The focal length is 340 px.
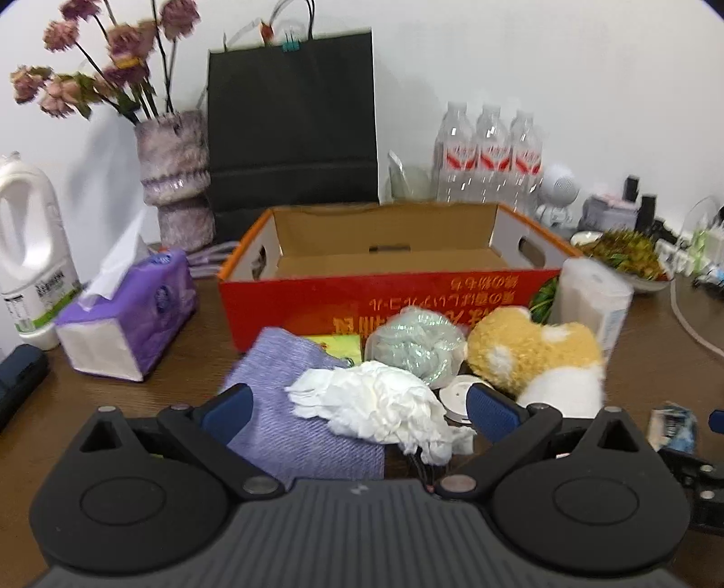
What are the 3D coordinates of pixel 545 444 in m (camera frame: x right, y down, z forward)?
(0.050, 0.038, 0.076)

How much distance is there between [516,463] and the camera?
66 mm

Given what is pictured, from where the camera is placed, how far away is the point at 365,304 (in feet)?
0.854

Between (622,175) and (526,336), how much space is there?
65.5 cm

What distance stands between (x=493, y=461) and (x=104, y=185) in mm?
831

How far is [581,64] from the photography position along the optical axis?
43.4 centimetres

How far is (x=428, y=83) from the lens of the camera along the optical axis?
0.489 metres

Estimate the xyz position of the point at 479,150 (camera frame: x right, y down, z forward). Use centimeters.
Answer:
(19.9, -25.7, 50.0)

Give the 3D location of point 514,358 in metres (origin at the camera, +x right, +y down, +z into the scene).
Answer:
(0.101, 0.036, 0.205)

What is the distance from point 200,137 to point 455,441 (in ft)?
1.812

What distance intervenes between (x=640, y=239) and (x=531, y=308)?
0.284m

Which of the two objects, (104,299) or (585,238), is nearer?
(104,299)

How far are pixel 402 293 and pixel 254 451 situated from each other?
157 mm

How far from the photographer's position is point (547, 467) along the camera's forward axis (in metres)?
0.059

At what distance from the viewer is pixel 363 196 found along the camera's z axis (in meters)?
0.477

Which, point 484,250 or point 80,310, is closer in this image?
point 80,310

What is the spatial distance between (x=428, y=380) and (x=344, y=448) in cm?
6.9

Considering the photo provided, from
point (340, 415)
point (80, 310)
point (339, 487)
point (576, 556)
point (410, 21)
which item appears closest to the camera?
point (576, 556)

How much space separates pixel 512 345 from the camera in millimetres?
209

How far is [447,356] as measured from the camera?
207 millimetres

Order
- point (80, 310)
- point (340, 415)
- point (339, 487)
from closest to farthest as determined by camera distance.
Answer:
1. point (339, 487)
2. point (340, 415)
3. point (80, 310)

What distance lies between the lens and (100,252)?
629mm

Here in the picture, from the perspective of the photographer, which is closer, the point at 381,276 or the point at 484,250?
the point at 381,276
